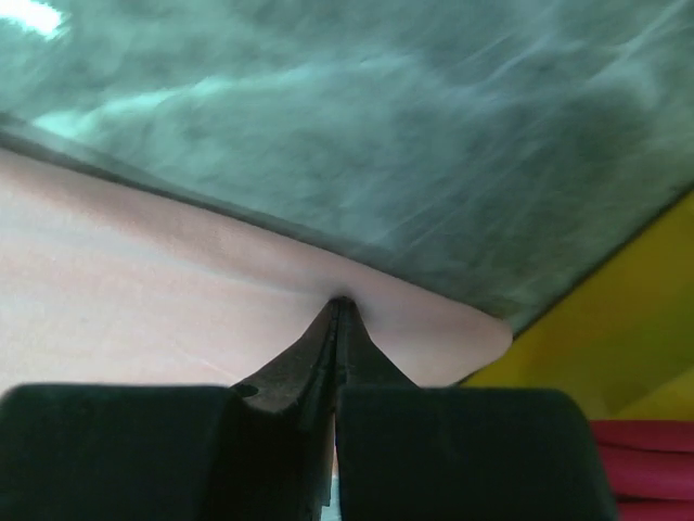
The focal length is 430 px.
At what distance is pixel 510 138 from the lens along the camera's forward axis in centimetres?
11.6

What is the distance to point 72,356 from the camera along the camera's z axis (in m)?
0.150

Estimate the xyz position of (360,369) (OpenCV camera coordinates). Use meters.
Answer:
(0.001, 0.023, 0.087)

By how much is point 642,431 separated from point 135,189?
14.5 centimetres

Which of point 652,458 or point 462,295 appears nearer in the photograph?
point 652,458

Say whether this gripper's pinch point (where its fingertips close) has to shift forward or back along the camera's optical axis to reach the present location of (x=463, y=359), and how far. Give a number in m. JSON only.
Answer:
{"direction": "forward", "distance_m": 0.038}

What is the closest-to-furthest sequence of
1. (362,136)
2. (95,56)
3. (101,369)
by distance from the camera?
(95,56), (362,136), (101,369)

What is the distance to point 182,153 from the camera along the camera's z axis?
0.101 metres

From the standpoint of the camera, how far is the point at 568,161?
4.91 inches

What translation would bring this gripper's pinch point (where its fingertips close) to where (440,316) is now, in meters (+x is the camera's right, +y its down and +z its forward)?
(0.038, 0.004, 0.014)

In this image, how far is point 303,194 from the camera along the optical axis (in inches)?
4.56

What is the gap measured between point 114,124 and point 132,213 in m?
0.024

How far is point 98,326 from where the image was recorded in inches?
5.54

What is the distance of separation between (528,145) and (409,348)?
0.307ft

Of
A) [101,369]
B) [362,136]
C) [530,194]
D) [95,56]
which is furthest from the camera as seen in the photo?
[101,369]

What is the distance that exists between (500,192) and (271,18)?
0.261 feet

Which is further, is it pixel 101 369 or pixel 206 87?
pixel 101 369

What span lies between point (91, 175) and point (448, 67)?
0.289ft

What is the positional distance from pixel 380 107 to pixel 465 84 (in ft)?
0.070

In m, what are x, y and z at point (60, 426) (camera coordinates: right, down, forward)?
(-0.022, 0.013, 0.032)

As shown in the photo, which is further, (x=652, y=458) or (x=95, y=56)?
(x=652, y=458)

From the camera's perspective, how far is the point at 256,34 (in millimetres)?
87

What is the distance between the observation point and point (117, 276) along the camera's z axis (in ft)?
0.410

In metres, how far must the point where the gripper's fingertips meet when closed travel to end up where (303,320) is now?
0.015

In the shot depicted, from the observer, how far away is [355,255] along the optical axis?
135 mm

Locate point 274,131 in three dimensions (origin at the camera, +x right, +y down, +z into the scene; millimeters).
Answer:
(-19, -30, 102)

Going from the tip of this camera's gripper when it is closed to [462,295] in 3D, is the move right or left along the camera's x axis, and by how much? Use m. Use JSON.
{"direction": "right", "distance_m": 0.046}
